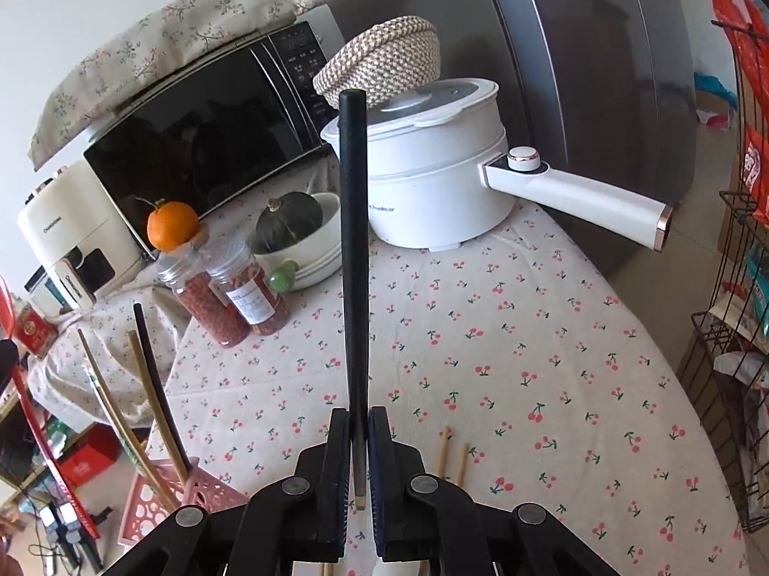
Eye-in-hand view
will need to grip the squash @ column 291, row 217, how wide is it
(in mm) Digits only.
97

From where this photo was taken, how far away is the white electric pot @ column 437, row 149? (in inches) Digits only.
12.5

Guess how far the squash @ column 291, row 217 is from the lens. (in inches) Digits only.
17.3

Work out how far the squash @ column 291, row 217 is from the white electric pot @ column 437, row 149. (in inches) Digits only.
8.4

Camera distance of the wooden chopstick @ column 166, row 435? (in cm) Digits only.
17.4

